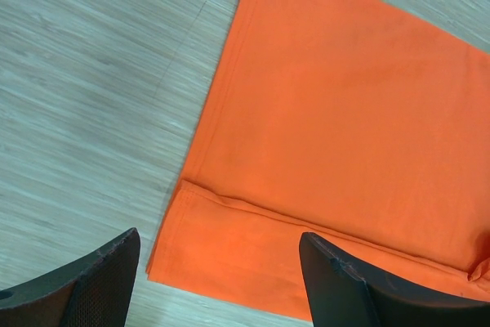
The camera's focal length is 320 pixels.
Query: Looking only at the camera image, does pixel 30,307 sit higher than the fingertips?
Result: No
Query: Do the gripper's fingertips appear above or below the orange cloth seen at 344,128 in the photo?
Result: Below
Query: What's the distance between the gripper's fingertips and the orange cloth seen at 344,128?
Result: Roughly 24.1 cm
